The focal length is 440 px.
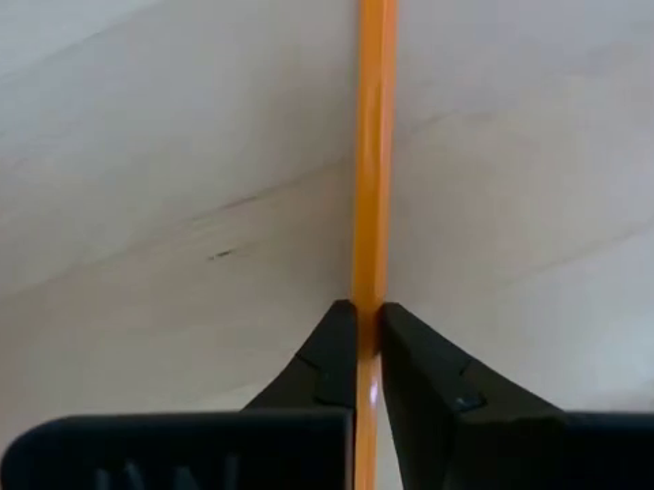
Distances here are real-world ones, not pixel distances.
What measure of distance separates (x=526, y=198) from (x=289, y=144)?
61 millimetres

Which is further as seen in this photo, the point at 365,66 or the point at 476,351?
the point at 476,351

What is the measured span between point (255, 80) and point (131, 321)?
0.231ft

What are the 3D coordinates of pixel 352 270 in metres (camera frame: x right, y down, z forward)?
(0.007, 0.007, 0.115)

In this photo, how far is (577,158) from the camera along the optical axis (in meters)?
0.110

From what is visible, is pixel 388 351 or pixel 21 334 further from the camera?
pixel 21 334

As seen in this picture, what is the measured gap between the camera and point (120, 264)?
0.113 meters

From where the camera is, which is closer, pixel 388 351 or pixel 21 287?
pixel 388 351

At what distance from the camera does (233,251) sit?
113mm

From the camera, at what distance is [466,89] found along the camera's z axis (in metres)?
0.104

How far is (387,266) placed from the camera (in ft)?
0.380

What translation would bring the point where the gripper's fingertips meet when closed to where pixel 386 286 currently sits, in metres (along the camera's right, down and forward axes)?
(0.006, -0.009, 0.008)

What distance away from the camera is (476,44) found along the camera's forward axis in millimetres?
102

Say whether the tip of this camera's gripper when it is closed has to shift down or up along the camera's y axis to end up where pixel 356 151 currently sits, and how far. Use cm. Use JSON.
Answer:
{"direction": "up", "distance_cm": 4.3}

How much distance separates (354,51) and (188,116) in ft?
0.137

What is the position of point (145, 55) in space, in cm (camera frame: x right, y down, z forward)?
(-4.1, -4.3, 10.0)

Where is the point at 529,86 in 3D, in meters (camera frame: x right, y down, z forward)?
(0.048, -0.038, 0.105)

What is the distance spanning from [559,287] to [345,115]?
0.242ft

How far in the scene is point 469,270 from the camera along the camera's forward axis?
0.383 ft

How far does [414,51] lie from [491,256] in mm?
55

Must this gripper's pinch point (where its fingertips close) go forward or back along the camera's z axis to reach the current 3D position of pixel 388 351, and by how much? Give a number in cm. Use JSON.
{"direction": "back", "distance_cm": 2.3}

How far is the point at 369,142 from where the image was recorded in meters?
0.104

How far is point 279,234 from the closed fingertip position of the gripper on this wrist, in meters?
0.032

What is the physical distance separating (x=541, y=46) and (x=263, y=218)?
0.254 ft

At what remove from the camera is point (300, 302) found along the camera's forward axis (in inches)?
4.64
